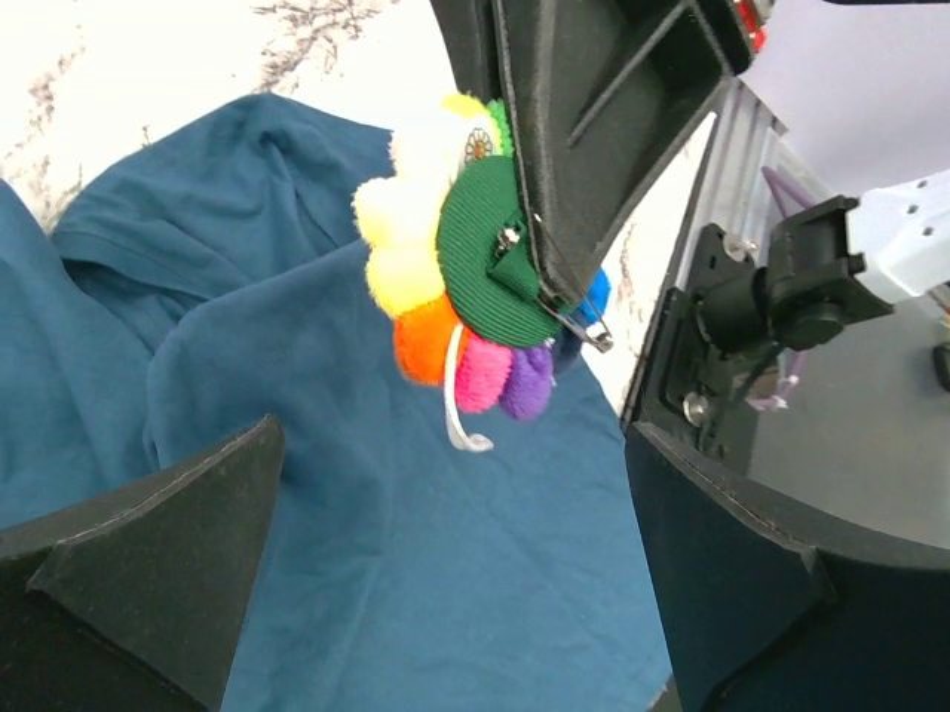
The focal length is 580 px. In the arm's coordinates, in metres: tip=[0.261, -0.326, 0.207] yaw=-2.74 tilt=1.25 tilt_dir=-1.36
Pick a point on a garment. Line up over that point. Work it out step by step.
Garment: at (146, 282)
Where the gripper would land: (453, 437)
Gap right in the picture ≈ -0.083 m
Gap up in the picture ≈ 0.096 m
Picture right, in the arm's axes = (cos(yaw), sin(yaw)) = (cos(-2.74), sin(-2.74)) = (-0.920, -0.391)
Picture up, in the arm's axes = (-sin(yaw), cos(yaw)) = (0.391, -0.920)
Move = gap right * picture right + gap up * picture up = -0.083 * (-0.920, -0.391) + 0.096 * (0.391, -0.920) = (0.114, -0.056) m
Goal = tip + move = (0.261, -0.326) + (0.114, -0.056) = (0.375, -0.382) m
Length of the move = sqrt(0.114^2 + (-0.056)^2) = 0.127 m
Lined up before moving (within 0.02 m)? 0.127 >= 0.02, so no
